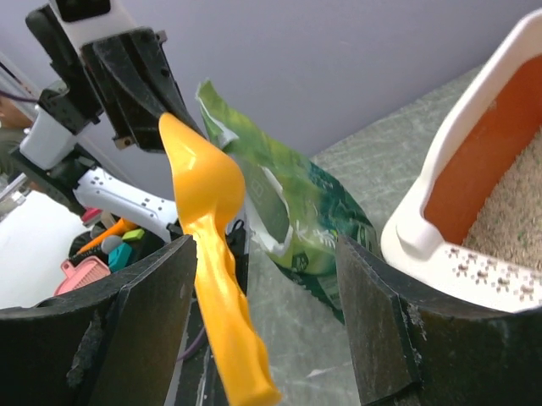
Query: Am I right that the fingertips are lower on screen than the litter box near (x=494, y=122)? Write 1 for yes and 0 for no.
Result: 1.
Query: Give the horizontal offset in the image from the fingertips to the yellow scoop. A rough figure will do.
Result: Left 41 mm.
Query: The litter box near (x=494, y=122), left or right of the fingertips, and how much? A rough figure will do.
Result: Right 278 mm.
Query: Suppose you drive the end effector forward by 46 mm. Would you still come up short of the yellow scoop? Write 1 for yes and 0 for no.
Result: 1
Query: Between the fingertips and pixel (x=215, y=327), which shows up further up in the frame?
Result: The fingertips.
